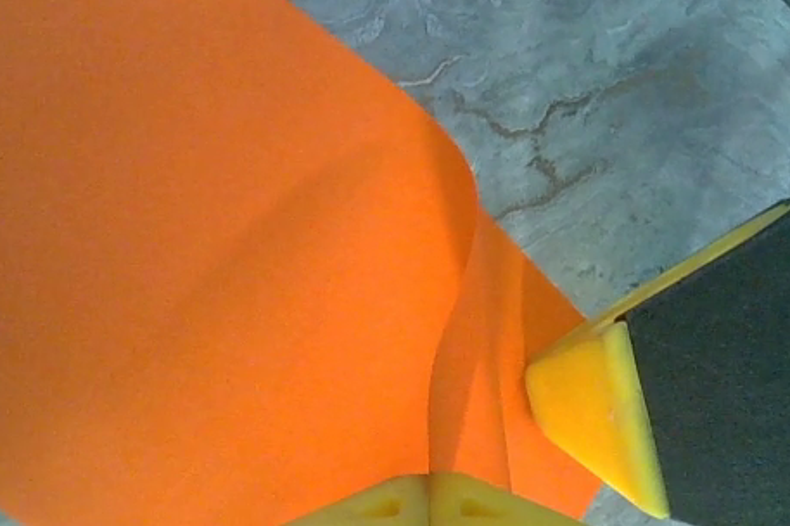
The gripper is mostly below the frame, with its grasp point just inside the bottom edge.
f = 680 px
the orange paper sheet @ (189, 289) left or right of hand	Left.
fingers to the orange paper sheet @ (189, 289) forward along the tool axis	3.8 cm.
